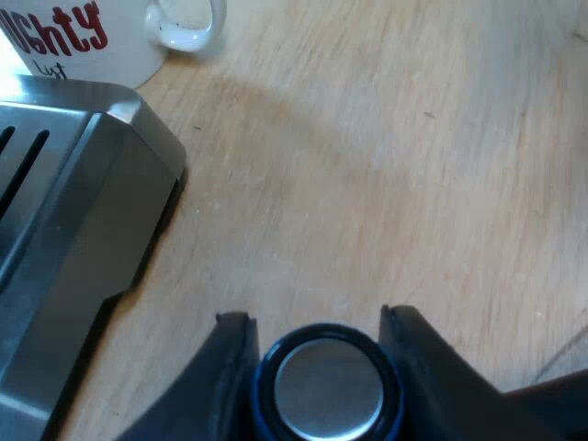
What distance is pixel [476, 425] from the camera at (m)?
Its depth is about 0.075m.
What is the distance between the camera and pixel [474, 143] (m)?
Looks like 0.236m.
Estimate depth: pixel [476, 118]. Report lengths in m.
Maybe 0.242m.
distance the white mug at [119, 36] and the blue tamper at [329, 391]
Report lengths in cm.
About 19.8cm apart.
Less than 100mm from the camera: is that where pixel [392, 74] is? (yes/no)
no
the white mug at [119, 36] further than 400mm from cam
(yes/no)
no
